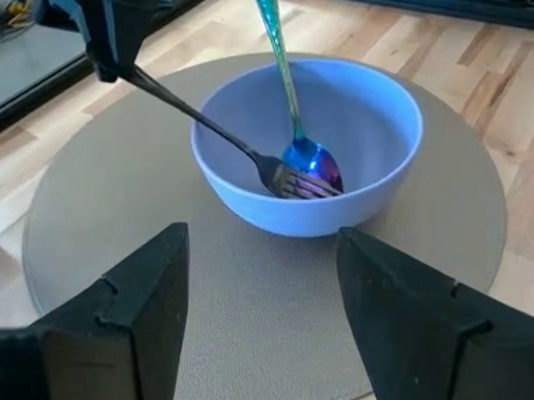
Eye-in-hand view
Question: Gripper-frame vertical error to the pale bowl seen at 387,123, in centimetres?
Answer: down: 2.0cm

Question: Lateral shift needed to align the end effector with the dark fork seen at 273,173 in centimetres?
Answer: right: 2.1cm

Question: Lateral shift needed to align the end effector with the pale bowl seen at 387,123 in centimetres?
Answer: right: 10.0cm

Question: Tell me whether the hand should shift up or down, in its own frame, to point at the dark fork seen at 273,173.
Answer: down

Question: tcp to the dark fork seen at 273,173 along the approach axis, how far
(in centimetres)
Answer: 19.3cm

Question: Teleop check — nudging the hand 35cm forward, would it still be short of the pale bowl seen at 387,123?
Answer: no

